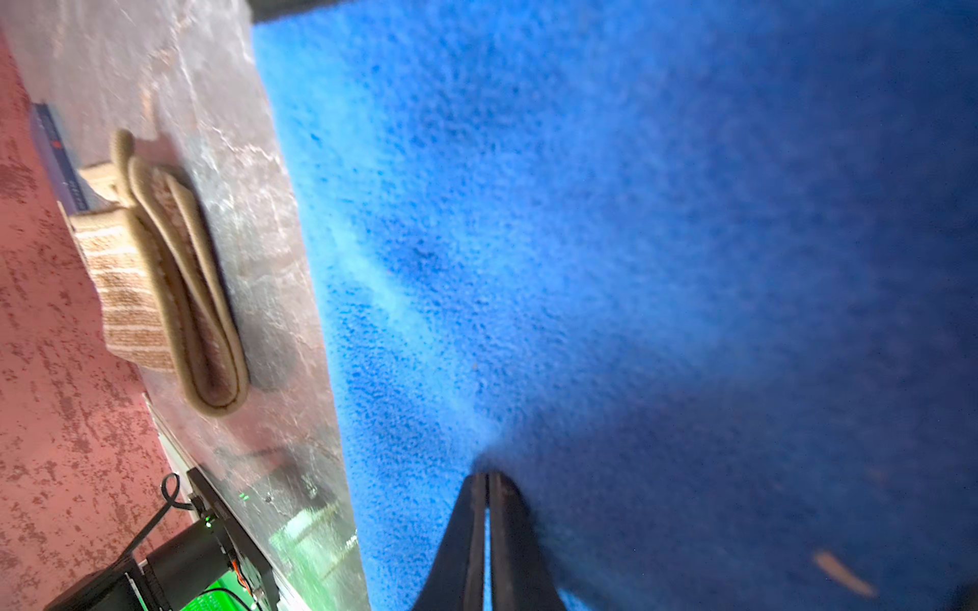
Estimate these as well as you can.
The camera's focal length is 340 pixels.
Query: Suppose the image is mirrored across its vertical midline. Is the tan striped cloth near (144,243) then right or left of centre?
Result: right
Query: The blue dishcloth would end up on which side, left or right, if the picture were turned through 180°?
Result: left
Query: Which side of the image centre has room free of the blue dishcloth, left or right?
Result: left
